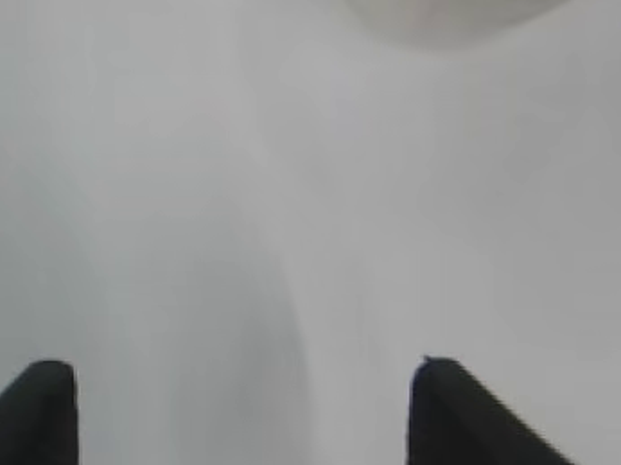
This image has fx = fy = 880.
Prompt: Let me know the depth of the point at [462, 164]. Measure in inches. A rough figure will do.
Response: 7

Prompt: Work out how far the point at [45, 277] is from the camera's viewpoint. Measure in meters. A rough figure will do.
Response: 0.16

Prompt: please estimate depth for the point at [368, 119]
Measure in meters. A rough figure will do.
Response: 0.18

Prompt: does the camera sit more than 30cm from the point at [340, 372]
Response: no

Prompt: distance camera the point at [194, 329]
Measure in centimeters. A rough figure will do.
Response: 17

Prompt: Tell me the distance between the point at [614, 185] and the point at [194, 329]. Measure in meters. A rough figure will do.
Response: 0.09

